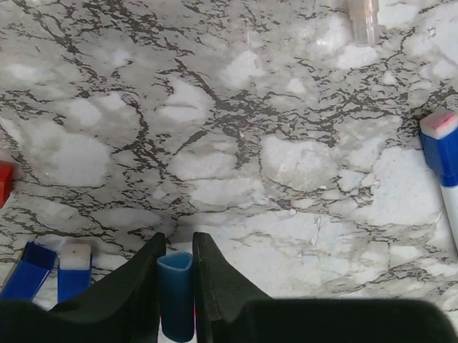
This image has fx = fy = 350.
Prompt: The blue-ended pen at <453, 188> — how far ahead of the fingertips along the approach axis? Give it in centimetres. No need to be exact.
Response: roughly 3 centimetres

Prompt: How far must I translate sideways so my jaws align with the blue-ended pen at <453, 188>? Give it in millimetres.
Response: right: 131 millimetres

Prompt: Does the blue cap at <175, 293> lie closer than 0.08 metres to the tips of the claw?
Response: yes

